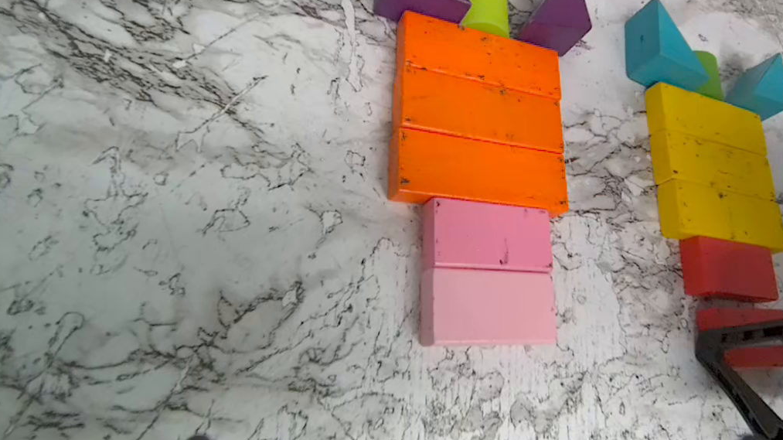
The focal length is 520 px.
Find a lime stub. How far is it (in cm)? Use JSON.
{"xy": [484, 4], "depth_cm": 26.9}
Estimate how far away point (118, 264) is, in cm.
18.1
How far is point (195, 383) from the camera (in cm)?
18.0
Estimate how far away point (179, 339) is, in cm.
18.2
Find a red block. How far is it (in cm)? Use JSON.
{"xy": [727, 268], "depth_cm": 29.0}
